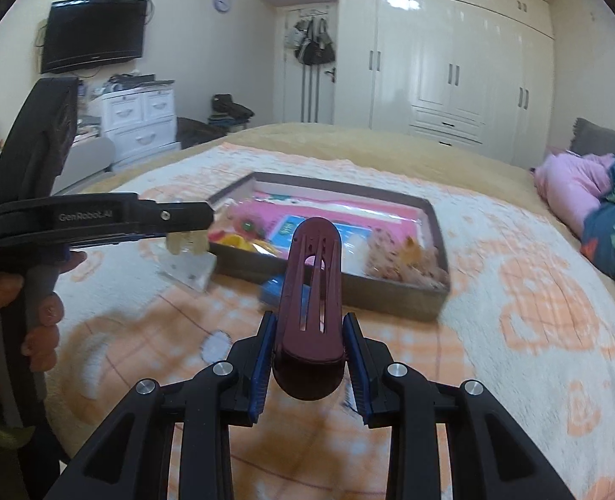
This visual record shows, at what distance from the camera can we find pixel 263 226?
0.322 meters

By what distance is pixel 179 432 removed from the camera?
0.121 m

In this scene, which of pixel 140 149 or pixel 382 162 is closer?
pixel 382 162

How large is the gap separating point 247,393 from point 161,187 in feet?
1.708

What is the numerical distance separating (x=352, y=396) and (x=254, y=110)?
128.78 inches

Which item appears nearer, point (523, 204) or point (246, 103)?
point (523, 204)

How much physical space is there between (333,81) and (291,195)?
2.992 meters

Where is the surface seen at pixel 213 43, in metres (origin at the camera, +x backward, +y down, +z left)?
(-1.780, -1.975, 0.895)

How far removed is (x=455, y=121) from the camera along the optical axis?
2039 mm

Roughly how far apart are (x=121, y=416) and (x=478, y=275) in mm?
342

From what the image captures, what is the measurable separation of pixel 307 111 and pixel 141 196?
3.120m

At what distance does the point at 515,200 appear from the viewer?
0.585 metres

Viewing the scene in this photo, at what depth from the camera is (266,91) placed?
289.7cm

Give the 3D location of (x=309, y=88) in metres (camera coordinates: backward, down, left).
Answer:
(-2.855, -2.052, -0.018)

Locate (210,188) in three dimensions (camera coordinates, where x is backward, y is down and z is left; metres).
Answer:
(-0.467, -0.119, 0.187)

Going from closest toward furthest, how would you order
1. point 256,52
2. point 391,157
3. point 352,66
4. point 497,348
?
point 497,348, point 391,157, point 352,66, point 256,52

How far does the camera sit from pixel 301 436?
4.98 inches

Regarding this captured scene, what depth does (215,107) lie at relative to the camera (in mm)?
2124

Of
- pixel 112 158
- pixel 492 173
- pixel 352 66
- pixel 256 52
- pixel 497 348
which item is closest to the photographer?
pixel 497 348

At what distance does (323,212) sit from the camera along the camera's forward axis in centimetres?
39.2

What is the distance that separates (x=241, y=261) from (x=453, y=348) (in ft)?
0.685

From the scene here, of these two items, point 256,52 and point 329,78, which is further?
point 329,78

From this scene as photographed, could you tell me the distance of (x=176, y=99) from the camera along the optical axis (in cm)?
170.1
